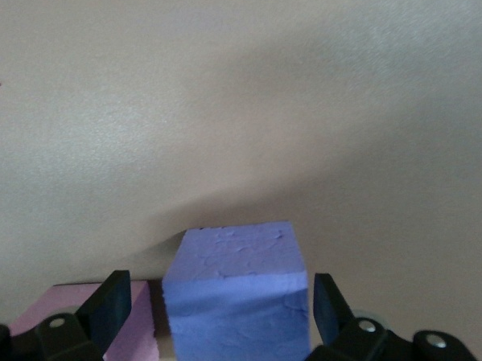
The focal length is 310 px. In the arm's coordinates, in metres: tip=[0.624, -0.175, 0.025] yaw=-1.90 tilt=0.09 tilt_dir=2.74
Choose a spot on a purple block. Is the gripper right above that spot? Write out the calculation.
Purple block: pixel (238, 284)
Spot straight below the gripper: (222, 289)
Gap right in the image ≈ 0.009 m
Gap up in the image ≈ 0.020 m
Image right, in the arm's axes = (cos(yaw), sin(yaw)) = (cos(-1.90), sin(-1.90)) = (-0.323, -0.946)
Image up, in the arm's axes = (-sin(yaw), cos(yaw)) = (0.946, -0.323)
Move = gap right × image right + gap up × image up = 0.009 × (-0.323, -0.946) + 0.020 × (0.946, -0.323) = (0.016, -0.015) m
New position = tip + move = (0.624, -0.175) + (0.016, -0.015) = (0.640, -0.190) m
Length of the move = √(0.016² + (-0.015)²) = 0.022 m
Lined up (within 0.02 m)? 0.022 ≥ 0.02, so no
